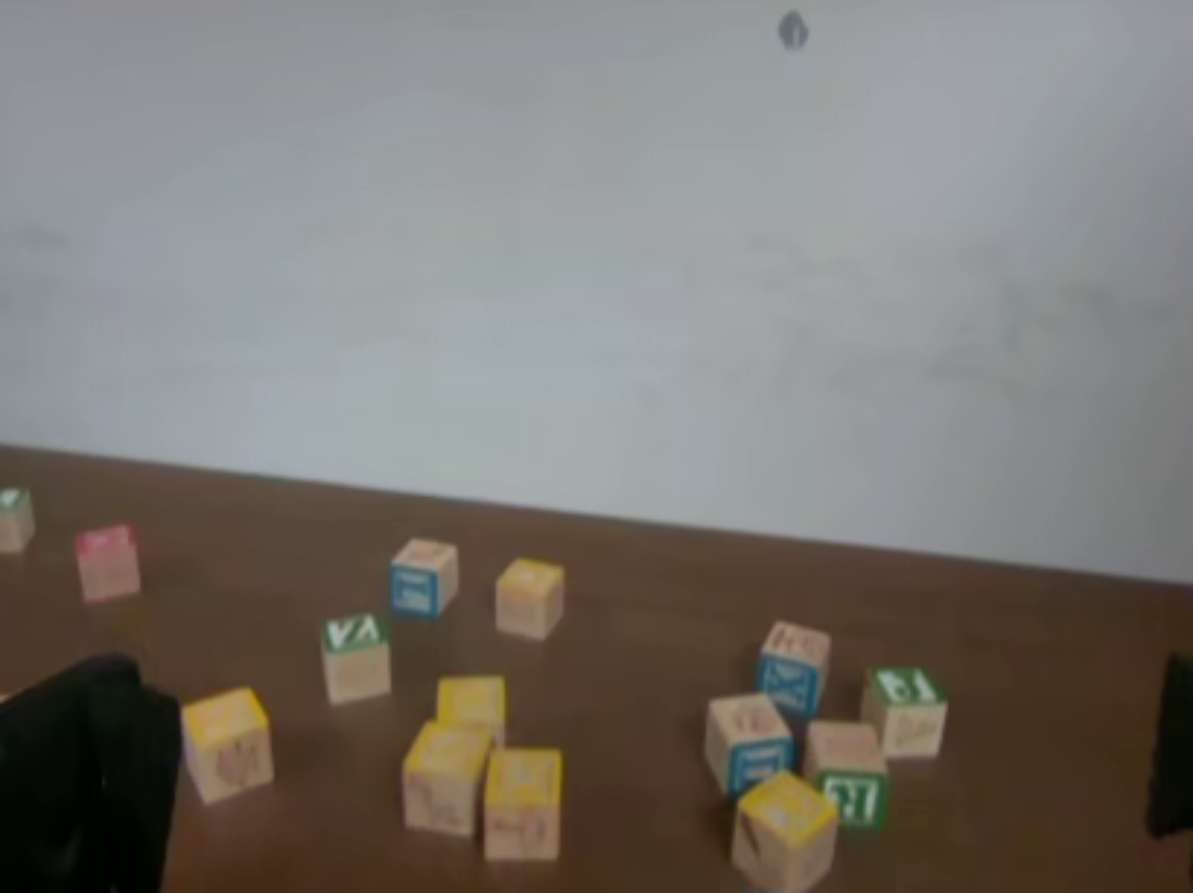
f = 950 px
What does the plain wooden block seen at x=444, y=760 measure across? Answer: 33 millimetres
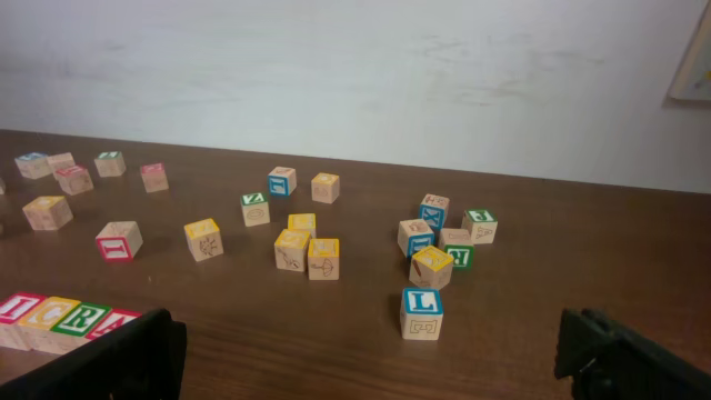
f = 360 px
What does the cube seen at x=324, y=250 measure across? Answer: 30 millimetres
